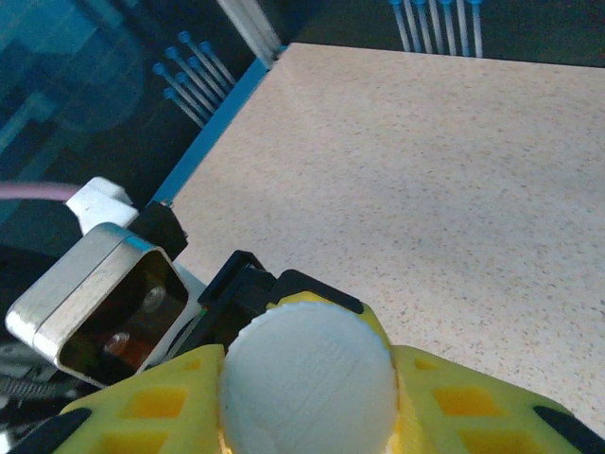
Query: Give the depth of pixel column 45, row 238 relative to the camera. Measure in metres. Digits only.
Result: 0.608
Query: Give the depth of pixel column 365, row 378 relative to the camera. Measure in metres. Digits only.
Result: 0.082
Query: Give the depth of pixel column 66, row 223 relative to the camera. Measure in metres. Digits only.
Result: 0.622
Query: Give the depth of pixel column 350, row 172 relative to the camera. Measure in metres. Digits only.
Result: 0.505
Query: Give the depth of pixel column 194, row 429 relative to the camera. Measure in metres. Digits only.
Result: 0.062
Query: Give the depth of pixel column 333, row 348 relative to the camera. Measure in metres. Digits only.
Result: 0.085
